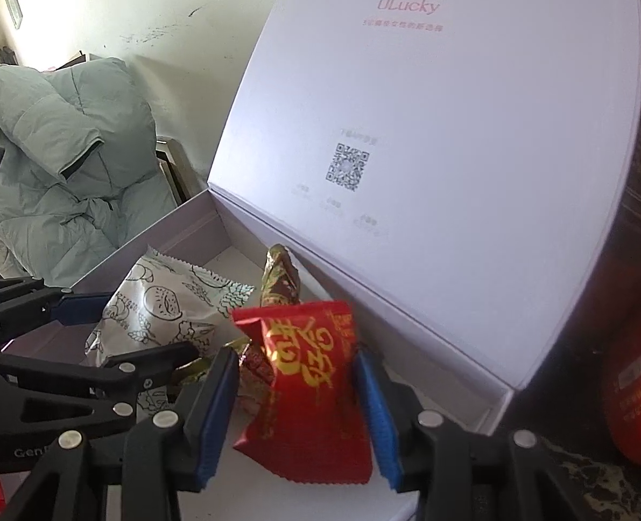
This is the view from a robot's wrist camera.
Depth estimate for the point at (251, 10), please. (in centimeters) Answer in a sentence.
Looking through the camera, the point at (251, 10) is about 33.7 cm away.
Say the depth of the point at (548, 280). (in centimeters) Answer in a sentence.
Looking through the camera, the point at (548, 280) is about 9.5 cm away.
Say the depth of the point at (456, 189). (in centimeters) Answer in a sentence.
As far as I can tell, the point at (456, 189) is 11.7 cm from the camera.
